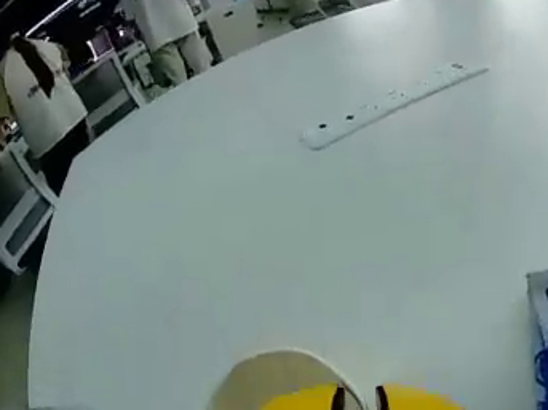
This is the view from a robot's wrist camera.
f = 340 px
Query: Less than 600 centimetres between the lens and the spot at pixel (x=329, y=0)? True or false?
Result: true
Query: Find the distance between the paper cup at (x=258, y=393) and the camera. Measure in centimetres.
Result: 11.8
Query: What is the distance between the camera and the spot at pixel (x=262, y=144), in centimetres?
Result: 41.6
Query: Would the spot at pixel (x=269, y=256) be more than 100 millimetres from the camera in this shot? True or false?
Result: true
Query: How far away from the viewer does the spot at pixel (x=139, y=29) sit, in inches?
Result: 84.0
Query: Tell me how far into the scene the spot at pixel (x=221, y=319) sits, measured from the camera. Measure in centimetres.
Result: 25.0
